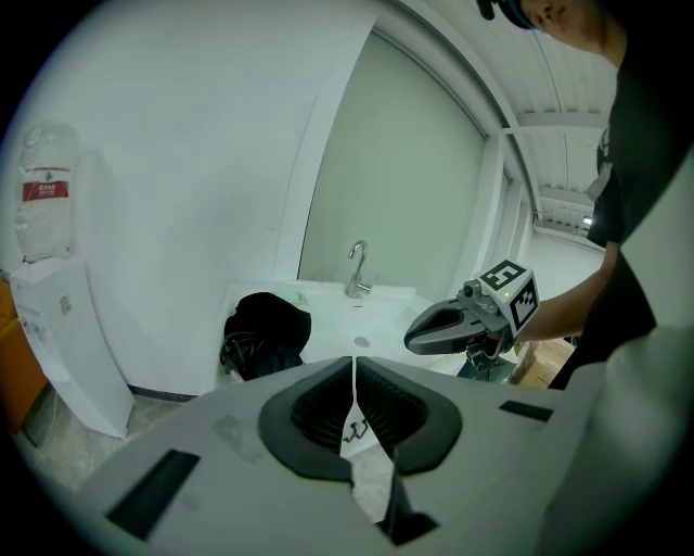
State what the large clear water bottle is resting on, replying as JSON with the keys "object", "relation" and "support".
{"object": "large clear water bottle", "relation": "on", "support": "white water dispenser"}
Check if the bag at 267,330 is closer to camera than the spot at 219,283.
yes
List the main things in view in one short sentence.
In view are a sink with a metal faucet, a black fabric item, a water dispenser with a bottle, two grippers and a person.
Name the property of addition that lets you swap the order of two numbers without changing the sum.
The commutative property.
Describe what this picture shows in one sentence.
A fisheye view from a gripper shows a white sink area against a wall, with a person on the right holding another gripper that has black-and-white markers.
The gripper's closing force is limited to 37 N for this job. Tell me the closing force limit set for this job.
The closing force limit is 37 N.
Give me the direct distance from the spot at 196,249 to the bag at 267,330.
roughly 43.1cm
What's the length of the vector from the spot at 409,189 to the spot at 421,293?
It comes to 82.4cm.
